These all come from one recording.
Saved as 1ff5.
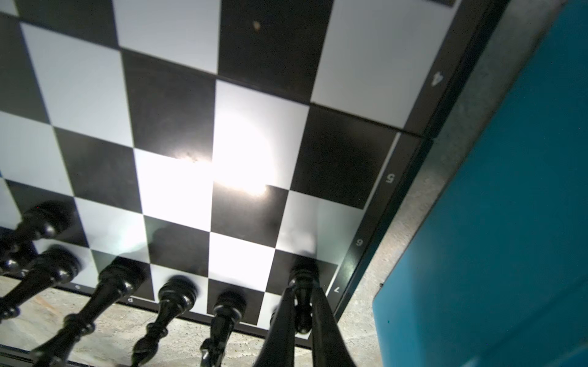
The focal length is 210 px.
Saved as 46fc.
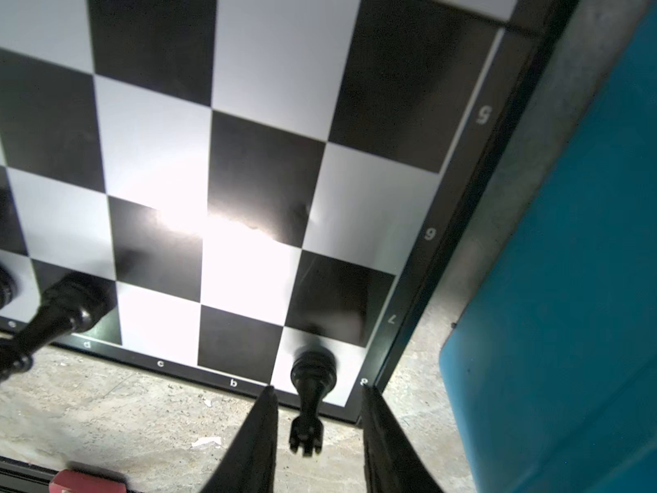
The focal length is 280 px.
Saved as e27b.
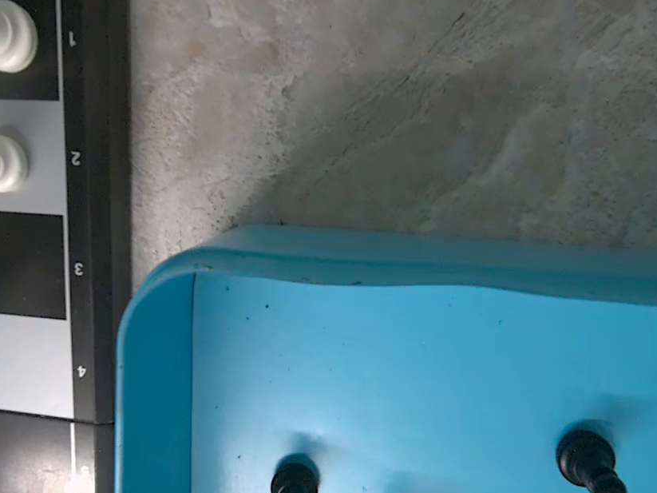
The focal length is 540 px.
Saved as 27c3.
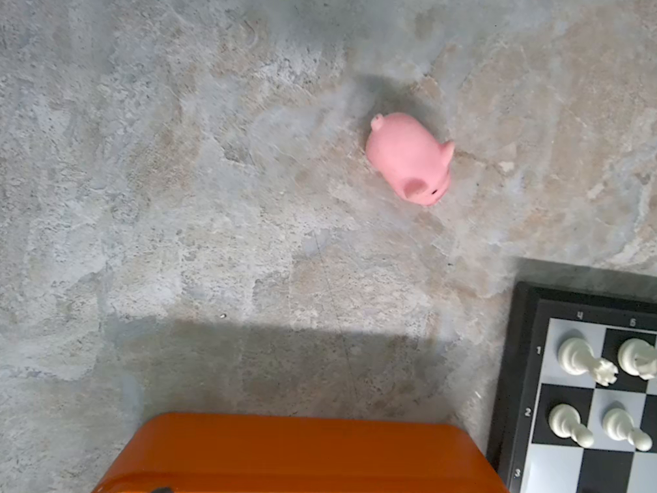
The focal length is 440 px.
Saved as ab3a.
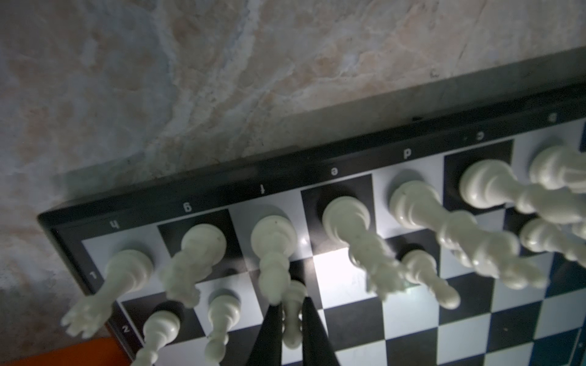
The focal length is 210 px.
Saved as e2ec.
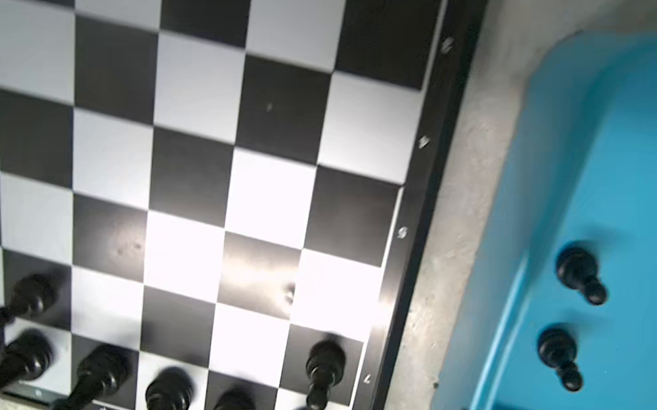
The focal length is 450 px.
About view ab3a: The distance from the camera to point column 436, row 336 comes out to 12.2 centimeters.
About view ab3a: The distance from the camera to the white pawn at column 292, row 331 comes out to 8.3 centimeters.
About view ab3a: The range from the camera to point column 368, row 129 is 10.0 centimeters.
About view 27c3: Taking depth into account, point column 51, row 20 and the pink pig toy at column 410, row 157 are 17.0 centimeters apart.
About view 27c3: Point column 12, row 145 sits 21.7 centimeters from the camera.
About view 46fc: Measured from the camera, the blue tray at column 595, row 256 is 6.8 centimeters away.
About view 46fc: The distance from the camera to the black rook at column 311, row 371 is 10.4 centimeters.
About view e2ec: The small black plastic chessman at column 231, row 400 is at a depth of 20.3 centimeters.
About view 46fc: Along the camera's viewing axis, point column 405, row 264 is 8.9 centimeters out.
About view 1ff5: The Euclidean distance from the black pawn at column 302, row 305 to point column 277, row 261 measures 2.2 centimeters.
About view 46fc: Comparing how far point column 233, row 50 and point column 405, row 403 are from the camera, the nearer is point column 233, row 50.
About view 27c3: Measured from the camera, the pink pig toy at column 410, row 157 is 19.9 centimeters away.
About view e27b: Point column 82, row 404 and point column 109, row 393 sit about 0.9 centimeters from each other.
